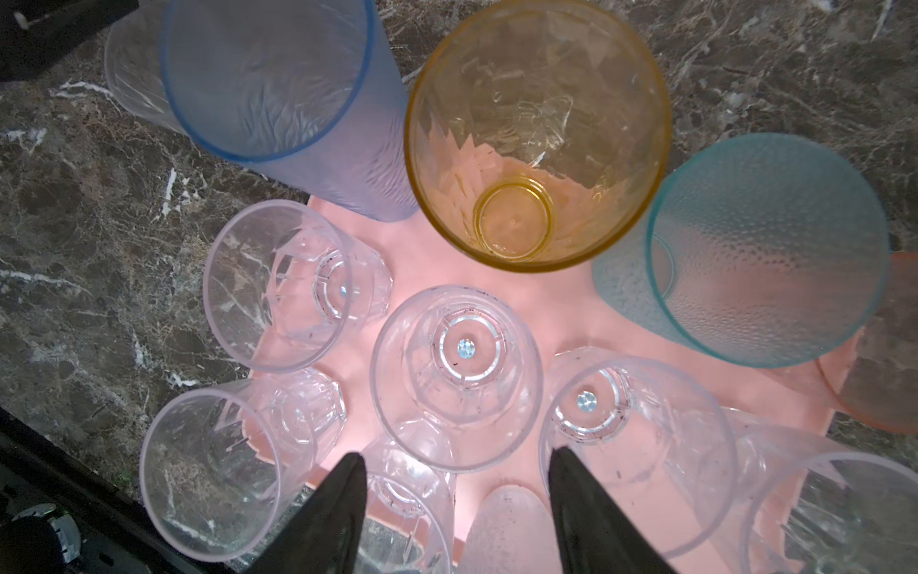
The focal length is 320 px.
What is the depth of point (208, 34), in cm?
12.5
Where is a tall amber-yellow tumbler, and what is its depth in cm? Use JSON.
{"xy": [540, 210], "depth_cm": 23.6}
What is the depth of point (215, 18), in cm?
12.5
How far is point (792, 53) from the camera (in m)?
0.222
